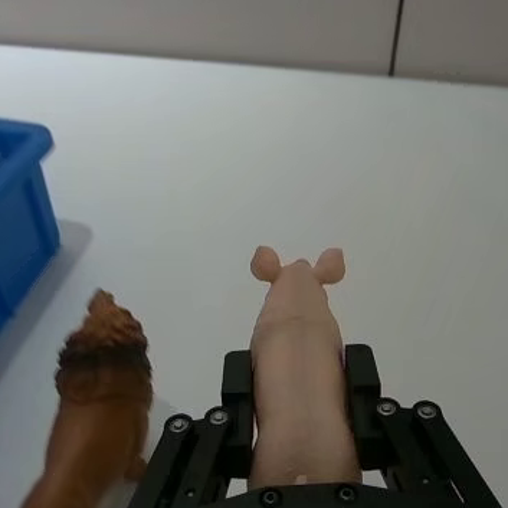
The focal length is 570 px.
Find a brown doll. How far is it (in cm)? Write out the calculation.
Position in the image: (98, 436)
Edges: (53, 425), (141, 447)
Apparent size = √((141 - 53)² + (447 - 425)²) = 91 px
Actual size ≈ 3.1 cm
Depth = focal length · actual size / apparent size = 570 · 3.1 / 91 = 19.4 cm
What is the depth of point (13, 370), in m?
0.26
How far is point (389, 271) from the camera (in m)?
0.32
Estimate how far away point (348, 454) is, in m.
0.14
